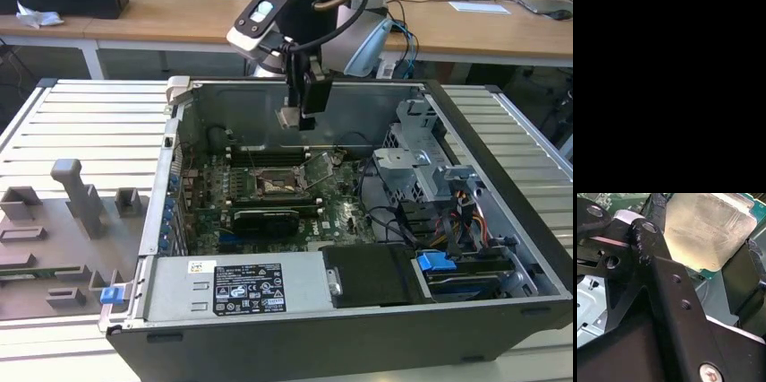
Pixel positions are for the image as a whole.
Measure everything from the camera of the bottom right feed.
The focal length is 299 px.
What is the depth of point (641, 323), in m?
0.076
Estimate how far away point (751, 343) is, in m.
0.089
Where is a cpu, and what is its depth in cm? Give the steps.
Location: (708, 224)
Edges: (668, 200), (741, 244)
Span in pixels = sqrt((741 - 668)^2 + (244 - 200)^2) = 85 px
Physical span: about 4.2 cm
Depth = focal length * physical span / span in pixels = 299 * 4.2 / 85 = 14.8 cm
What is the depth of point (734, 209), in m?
0.137
